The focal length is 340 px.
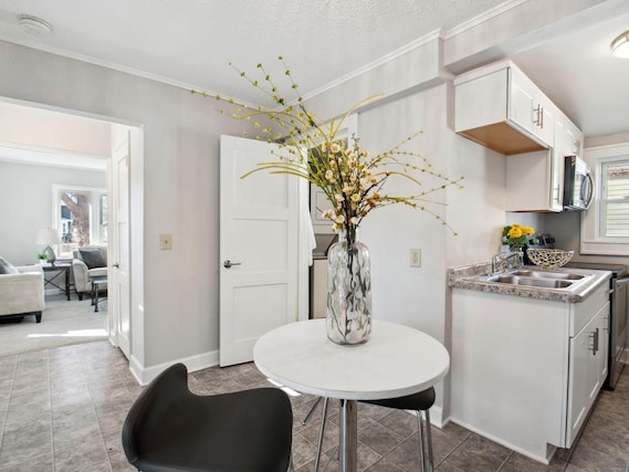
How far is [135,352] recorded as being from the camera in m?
2.78

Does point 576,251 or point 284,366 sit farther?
point 576,251

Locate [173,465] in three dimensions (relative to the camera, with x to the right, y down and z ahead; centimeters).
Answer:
(-38, 62, 90)

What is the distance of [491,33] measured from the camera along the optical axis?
183cm

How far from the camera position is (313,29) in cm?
195

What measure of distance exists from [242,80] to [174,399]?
2.29m

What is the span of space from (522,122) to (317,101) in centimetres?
152

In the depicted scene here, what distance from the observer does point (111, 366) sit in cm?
290

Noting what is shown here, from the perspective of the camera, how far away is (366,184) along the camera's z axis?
48.8 inches

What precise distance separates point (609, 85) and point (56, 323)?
6132 millimetres

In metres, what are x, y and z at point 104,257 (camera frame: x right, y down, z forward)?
(-3.83, 0.38, 6.08)

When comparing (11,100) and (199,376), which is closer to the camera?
(11,100)

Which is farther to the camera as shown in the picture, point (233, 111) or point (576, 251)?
point (576, 251)

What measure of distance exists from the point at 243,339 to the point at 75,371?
1406 mm

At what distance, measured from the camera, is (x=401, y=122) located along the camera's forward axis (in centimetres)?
227

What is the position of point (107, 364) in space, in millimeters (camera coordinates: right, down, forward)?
(-1831, 1136, 2955)

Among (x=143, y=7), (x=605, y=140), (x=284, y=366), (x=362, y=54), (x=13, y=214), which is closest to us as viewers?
(x=284, y=366)

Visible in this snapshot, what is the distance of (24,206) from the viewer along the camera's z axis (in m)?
6.07

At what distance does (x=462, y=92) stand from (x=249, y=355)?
2602 mm

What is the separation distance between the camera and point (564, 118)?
2.81 meters

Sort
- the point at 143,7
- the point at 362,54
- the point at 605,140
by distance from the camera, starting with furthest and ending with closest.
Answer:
the point at 605,140
the point at 362,54
the point at 143,7

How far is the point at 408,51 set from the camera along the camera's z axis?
212 centimetres

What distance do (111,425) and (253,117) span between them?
2634 mm
